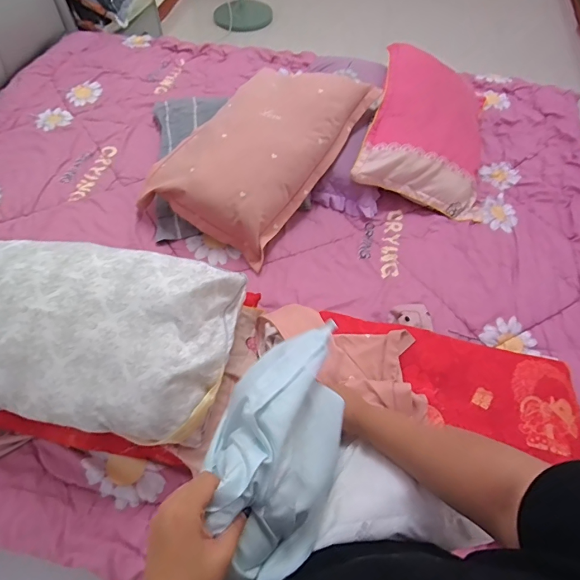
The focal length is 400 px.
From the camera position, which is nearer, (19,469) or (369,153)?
(19,469)

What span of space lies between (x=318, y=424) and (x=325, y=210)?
0.81 meters

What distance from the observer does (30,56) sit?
5.101 ft

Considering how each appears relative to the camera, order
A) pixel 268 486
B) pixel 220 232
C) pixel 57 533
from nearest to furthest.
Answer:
1. pixel 268 486
2. pixel 57 533
3. pixel 220 232

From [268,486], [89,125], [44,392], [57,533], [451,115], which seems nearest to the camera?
[268,486]

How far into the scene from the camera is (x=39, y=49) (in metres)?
1.59

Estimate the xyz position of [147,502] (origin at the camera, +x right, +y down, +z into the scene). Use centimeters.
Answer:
(-26.9, 40.2, 75.7)

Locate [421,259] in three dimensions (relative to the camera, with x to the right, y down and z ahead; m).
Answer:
(0.344, -0.080, 1.061)

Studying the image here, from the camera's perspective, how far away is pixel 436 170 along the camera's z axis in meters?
1.10

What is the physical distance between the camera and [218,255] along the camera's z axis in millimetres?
1078

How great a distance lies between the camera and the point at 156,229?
1125 mm

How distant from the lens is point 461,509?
39.8 centimetres

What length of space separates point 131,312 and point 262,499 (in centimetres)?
44.3

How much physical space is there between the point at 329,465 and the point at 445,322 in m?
0.61

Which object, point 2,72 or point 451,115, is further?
point 2,72

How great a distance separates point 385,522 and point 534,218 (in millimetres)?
1018

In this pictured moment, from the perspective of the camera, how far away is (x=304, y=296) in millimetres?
1002

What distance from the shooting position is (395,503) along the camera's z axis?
44.8cm

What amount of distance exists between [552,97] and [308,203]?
94.2 cm

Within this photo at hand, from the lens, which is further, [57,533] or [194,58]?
[194,58]

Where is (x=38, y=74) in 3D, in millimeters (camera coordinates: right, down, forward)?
(-935, -802, 1500)

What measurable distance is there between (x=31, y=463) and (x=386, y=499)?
718 millimetres

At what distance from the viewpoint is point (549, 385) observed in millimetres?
819
